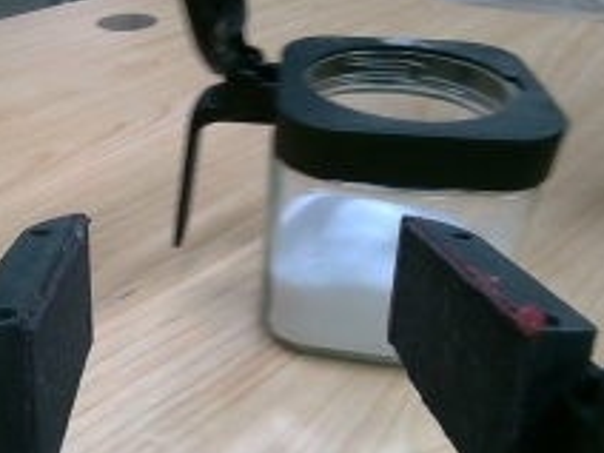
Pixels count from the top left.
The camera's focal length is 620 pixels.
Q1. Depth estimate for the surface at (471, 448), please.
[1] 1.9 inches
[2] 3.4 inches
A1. 2

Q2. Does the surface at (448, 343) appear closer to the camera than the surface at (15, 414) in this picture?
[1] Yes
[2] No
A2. 2

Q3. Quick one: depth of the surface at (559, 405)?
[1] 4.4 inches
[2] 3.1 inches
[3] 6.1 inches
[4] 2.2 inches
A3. 2

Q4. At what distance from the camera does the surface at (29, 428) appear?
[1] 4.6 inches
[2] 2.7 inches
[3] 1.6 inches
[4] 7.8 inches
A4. 2

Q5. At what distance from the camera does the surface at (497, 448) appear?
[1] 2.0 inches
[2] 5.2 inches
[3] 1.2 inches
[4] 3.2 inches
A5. 4

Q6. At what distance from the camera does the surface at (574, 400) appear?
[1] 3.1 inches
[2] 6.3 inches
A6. 1

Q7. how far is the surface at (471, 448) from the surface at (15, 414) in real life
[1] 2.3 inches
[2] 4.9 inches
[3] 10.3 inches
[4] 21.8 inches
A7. 1

